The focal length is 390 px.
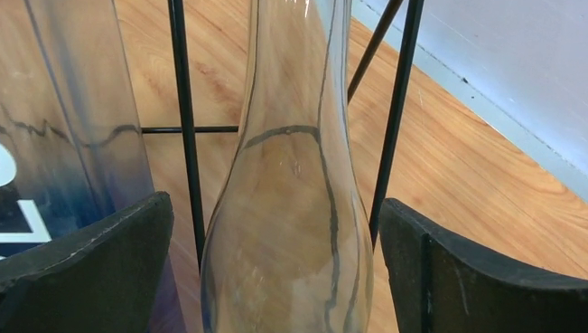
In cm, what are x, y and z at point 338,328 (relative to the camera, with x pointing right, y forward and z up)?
(1.9, 16.8, -6.9)

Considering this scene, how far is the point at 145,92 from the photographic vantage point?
325mm

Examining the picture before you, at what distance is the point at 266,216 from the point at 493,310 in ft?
0.292

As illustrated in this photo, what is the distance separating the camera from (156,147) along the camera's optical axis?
317mm

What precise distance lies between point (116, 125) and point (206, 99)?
204 mm

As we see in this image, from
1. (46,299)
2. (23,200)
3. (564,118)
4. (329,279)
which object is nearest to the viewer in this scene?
(46,299)

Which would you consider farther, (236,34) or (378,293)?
(236,34)

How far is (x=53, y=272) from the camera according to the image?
3.02 inches

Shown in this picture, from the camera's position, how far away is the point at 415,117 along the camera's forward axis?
340 millimetres

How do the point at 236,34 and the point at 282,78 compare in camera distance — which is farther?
the point at 236,34

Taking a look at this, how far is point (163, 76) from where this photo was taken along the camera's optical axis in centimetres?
32.9

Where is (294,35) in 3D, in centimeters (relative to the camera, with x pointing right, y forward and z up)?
(0.0, 11.6, 4.0)

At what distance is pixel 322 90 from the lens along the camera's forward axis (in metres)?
0.126

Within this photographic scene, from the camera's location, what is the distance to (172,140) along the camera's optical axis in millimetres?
319

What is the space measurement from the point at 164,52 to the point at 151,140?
80 mm

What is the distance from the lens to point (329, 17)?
116mm

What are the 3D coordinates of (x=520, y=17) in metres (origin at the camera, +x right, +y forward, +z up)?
(0.163, 0.276, 0.107)

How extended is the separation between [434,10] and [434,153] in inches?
4.79

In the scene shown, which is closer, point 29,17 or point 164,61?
point 29,17

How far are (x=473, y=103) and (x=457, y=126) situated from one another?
3.2cm

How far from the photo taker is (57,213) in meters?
0.118

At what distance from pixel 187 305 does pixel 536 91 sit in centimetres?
32.9

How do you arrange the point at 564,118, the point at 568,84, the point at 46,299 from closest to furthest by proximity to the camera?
the point at 46,299 → the point at 568,84 → the point at 564,118
